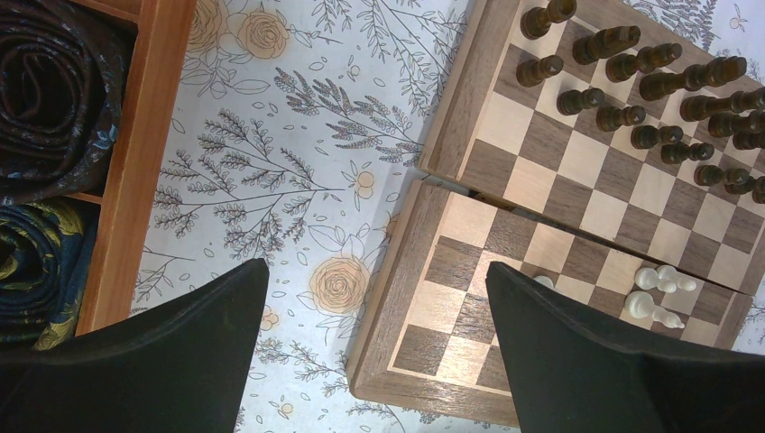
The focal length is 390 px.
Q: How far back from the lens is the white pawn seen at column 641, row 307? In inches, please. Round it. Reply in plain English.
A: From where the picture was taken, the white pawn seen at column 641, row 307 is about 11 inches away.
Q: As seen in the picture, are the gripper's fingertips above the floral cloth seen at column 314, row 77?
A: No.
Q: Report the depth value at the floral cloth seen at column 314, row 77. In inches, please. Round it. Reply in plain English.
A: Relative to the camera, the floral cloth seen at column 314, row 77 sits at a depth of 9 inches.
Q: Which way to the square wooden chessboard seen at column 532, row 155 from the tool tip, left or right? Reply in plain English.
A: Measured against the claw, the square wooden chessboard seen at column 532, row 155 lies right.
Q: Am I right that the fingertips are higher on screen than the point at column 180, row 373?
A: Yes.
